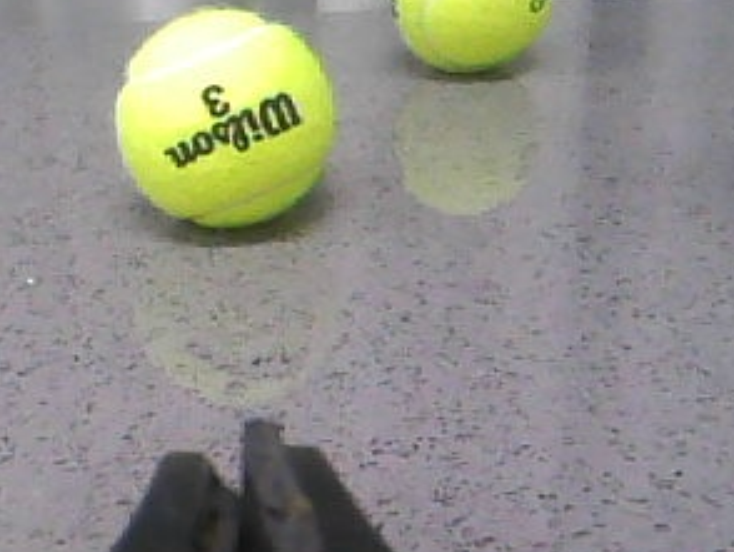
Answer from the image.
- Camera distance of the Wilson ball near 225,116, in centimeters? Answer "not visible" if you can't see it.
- 34.9 centimetres
